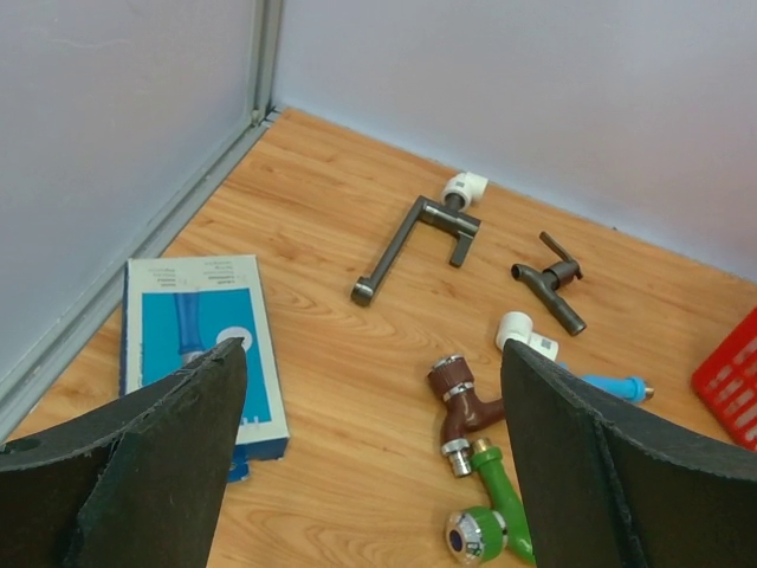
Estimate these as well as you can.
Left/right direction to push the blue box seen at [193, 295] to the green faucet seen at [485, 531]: right.
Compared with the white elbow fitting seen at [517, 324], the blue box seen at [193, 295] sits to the left in the photo.
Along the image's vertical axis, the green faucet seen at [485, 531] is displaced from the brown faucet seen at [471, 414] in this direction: down.
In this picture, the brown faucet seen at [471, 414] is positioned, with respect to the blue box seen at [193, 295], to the right.
